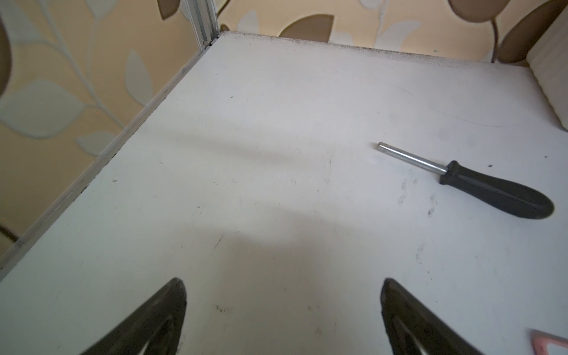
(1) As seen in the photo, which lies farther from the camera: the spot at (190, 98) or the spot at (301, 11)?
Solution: spot at (301, 11)
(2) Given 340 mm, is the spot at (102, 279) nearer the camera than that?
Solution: yes
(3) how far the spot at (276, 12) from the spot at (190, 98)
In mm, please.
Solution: 238
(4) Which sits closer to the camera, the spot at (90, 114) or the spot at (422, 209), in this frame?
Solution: spot at (422, 209)
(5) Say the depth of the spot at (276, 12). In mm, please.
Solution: 366
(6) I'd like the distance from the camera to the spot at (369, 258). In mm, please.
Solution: 157
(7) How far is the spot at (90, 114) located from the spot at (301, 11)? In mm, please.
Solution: 360
